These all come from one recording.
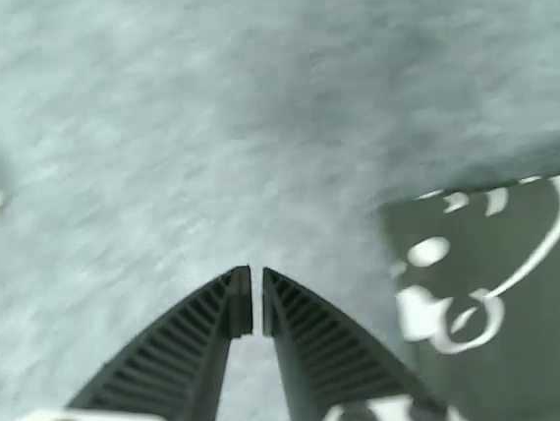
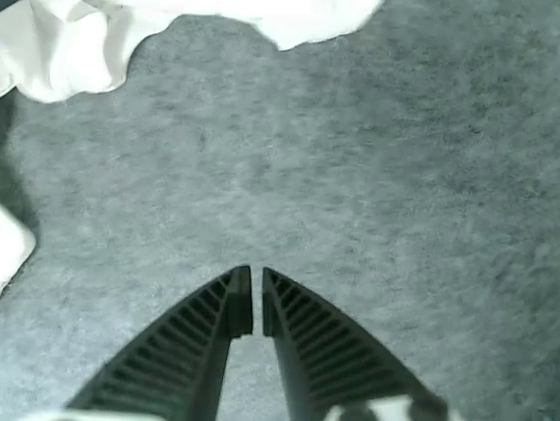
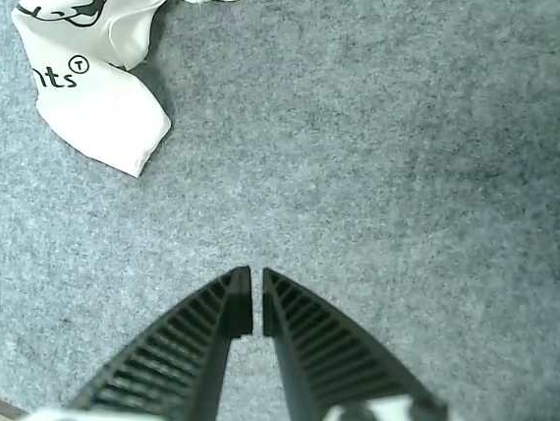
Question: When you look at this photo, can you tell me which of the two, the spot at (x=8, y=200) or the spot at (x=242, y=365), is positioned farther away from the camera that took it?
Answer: spot at (x=8, y=200)

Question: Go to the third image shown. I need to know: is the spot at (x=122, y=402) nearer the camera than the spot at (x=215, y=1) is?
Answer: Yes

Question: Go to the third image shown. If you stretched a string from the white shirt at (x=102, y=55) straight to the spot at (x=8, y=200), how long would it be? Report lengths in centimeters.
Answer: 14.5

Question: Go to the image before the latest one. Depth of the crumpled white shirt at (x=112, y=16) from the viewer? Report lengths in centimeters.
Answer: 21.3

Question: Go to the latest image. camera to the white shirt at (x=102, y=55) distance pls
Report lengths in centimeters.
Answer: 29.2

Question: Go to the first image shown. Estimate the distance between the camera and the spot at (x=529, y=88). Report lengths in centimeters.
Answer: 17.8

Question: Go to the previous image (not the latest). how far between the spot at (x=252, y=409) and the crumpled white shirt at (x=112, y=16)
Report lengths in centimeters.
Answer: 21.8

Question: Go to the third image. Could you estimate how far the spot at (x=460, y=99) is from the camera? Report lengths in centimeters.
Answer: 25.9

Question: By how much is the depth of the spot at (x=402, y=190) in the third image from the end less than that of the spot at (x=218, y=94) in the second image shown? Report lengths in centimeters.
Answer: 3.9

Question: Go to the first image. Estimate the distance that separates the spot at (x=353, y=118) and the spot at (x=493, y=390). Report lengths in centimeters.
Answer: 13.7

